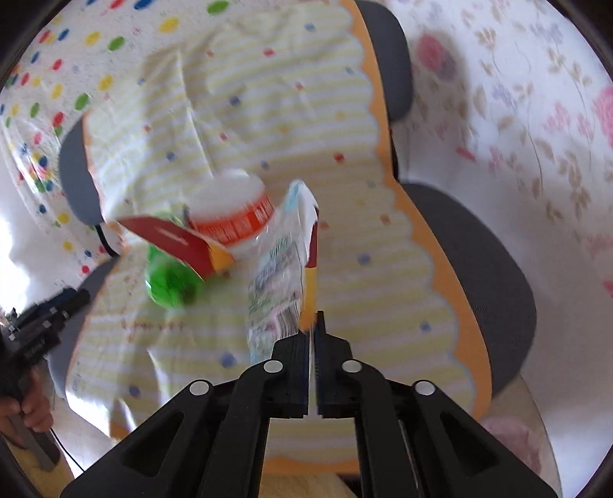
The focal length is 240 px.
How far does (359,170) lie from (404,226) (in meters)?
0.146

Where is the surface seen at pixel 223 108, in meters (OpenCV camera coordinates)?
(-0.133, -0.236, 0.293)

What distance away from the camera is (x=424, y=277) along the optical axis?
0.708 ft

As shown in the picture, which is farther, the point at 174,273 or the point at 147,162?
the point at 147,162

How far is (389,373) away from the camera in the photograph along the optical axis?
0.166 metres

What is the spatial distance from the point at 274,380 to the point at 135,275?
0.398 metres

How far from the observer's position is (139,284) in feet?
1.019

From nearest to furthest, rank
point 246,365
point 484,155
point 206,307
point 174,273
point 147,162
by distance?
point 246,365
point 174,273
point 206,307
point 147,162
point 484,155

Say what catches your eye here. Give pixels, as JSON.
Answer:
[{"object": "clear plastic wrapper", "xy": [282, 268]}]

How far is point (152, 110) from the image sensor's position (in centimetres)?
26.4

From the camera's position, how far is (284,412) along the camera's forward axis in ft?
0.215

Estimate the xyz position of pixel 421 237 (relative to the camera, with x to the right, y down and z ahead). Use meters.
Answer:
(0.131, -0.027, 0.253)

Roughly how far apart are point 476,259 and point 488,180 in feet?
1.277

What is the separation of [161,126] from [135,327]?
0.309 m

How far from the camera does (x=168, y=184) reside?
35.1 cm

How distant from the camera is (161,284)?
0.214 m

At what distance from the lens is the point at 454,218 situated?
0.257 meters

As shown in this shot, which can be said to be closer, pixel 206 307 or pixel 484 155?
pixel 206 307
